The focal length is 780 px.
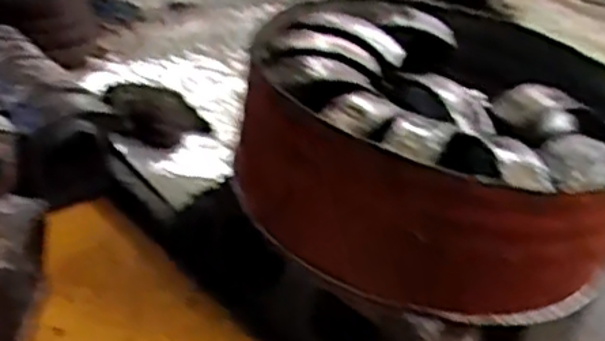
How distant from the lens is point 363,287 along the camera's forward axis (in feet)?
3.336

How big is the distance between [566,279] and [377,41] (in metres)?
0.393

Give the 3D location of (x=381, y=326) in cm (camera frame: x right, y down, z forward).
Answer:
(10.4, 20.6, 103.7)

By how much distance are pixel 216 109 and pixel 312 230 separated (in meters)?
0.748

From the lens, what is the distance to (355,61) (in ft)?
3.477

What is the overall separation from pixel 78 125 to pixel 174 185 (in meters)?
0.248

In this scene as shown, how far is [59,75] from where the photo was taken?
152.8cm

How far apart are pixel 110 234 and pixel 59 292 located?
0.147 meters

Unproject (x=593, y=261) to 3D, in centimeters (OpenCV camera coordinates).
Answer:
(34.7, 10.9, 95.2)

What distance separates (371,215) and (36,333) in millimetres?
498

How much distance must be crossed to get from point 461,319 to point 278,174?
290 millimetres

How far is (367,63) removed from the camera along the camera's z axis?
3.514 ft

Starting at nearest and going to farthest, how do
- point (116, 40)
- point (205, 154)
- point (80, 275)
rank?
1. point (80, 275)
2. point (205, 154)
3. point (116, 40)

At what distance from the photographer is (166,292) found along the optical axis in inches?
46.74

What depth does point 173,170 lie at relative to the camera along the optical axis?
150.8 centimetres

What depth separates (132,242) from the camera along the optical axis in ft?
4.181

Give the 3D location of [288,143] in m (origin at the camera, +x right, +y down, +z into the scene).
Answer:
(-0.017, -0.033, 0.962)

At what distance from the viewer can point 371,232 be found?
3.215 feet

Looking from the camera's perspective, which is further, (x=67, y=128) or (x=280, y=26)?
(x=67, y=128)

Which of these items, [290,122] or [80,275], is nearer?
[290,122]

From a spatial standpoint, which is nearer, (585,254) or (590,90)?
(585,254)

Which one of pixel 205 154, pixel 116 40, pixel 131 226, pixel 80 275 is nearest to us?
pixel 80 275

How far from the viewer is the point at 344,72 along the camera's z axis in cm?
103.3
